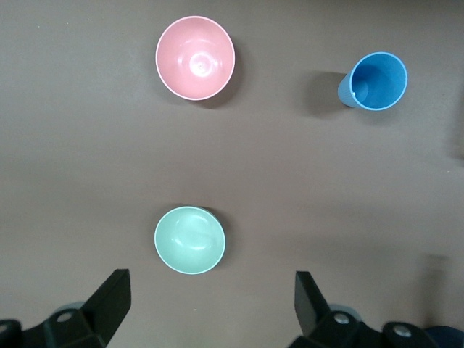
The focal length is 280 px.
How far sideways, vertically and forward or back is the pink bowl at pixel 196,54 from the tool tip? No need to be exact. Left: 5 cm, up: 24 cm, forward: 38 cm
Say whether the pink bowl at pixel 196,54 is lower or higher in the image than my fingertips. Higher
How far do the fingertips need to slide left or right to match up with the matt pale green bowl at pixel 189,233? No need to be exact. Left: 8 cm
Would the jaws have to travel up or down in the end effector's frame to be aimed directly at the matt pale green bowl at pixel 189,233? Down
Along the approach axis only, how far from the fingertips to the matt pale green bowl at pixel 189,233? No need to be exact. 40 cm
